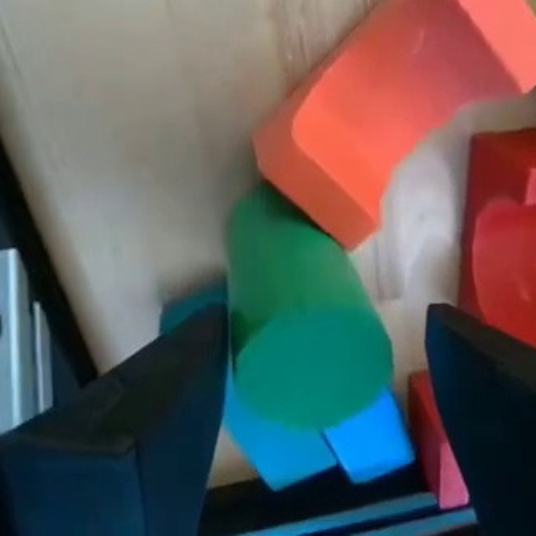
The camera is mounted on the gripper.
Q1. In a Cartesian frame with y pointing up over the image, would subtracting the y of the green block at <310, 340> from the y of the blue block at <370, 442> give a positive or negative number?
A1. negative

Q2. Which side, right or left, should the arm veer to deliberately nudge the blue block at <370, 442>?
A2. right

